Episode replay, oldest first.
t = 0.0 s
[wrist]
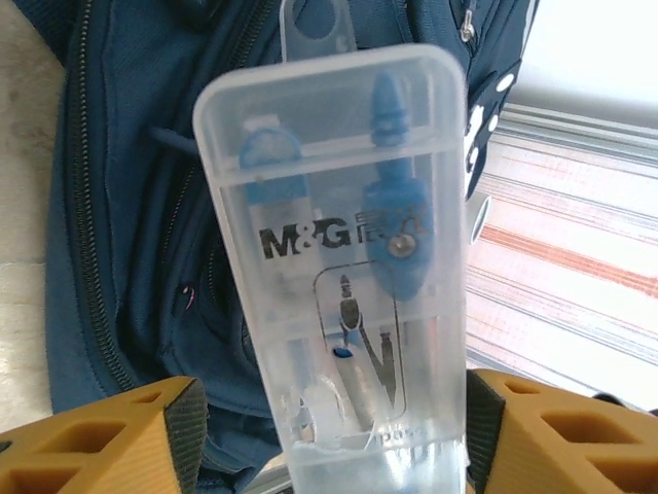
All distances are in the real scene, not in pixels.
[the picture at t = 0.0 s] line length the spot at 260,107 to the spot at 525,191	0.815 meters
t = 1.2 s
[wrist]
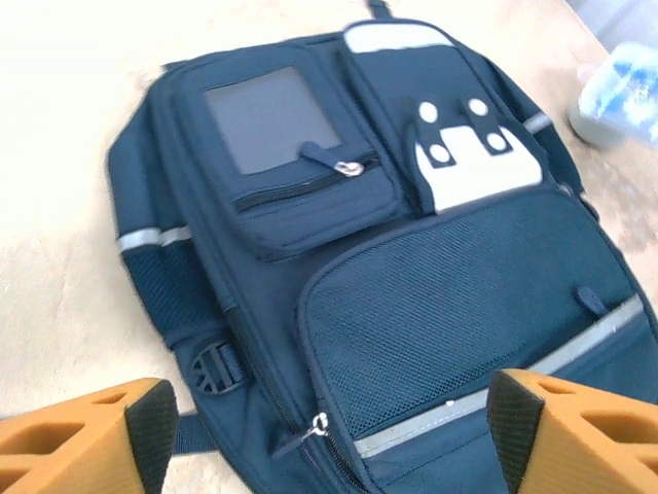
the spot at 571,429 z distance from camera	0.064 meters
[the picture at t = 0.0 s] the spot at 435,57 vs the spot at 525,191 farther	the spot at 525,191
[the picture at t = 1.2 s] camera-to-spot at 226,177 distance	0.260 meters
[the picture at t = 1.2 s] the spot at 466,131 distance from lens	0.320 meters
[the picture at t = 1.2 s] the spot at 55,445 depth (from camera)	0.073 meters
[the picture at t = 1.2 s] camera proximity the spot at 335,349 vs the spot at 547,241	the spot at 335,349
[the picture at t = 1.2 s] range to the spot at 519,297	0.264 meters
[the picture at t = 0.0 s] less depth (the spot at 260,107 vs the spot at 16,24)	the spot at 260,107
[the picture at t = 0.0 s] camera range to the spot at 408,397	0.090 meters
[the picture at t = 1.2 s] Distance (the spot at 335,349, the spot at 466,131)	0.208 meters
